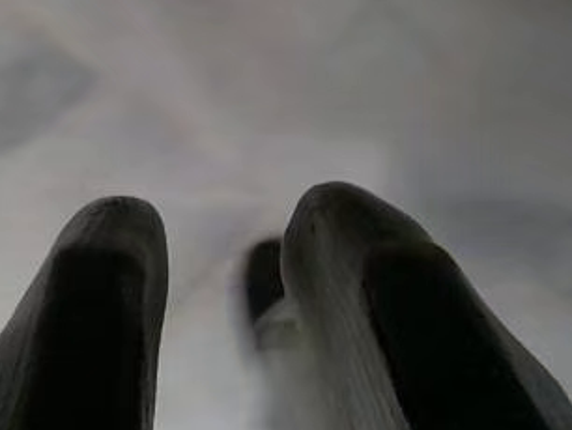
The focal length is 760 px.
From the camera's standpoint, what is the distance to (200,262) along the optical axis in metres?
0.624

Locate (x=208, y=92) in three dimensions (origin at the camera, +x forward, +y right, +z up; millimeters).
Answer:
(622, -65, 102)

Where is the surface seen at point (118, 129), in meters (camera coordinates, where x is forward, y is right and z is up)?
(0.618, -0.140, 0.071)

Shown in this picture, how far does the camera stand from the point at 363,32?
25.68 inches

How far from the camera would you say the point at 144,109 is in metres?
0.619

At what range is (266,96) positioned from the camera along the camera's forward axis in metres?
0.628

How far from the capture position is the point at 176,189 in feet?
2.037

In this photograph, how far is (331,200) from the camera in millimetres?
93

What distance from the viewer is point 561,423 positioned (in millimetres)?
70

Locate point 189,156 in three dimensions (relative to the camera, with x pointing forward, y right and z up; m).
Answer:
(0.621, -0.080, 0.049)

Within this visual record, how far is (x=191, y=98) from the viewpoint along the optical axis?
621mm

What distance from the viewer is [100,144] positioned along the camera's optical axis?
2.027ft

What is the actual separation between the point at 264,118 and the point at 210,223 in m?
0.097
